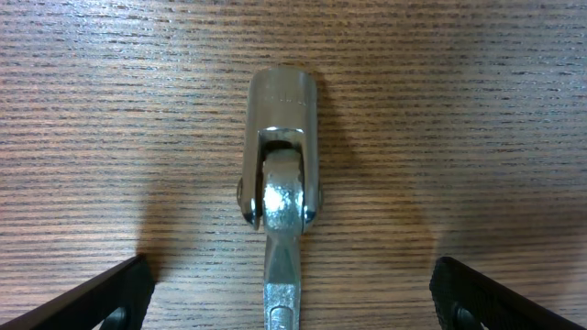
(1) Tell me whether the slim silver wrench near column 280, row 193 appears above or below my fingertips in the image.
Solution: above
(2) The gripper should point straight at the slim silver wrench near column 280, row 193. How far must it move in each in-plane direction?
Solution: left 0.1 in, then up 1.6 in
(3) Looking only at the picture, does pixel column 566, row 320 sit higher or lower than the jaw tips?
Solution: lower
